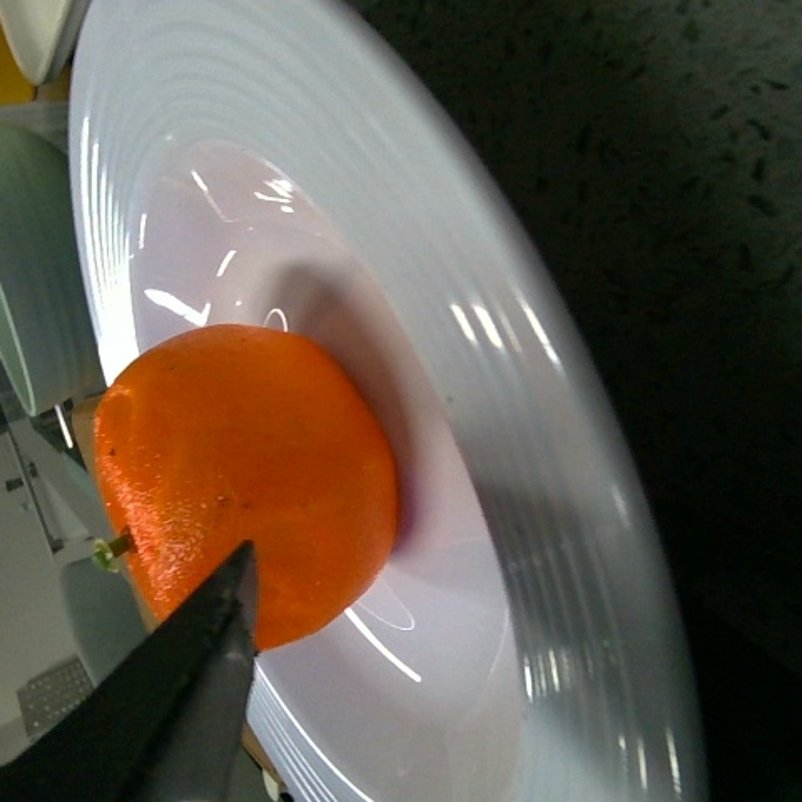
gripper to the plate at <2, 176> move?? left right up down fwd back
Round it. 14 centimeters to the left, 2 centimeters up, 18 centimeters forward
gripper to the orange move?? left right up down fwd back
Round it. 3 centimeters to the left, 0 centimeters up, 3 centimeters forward
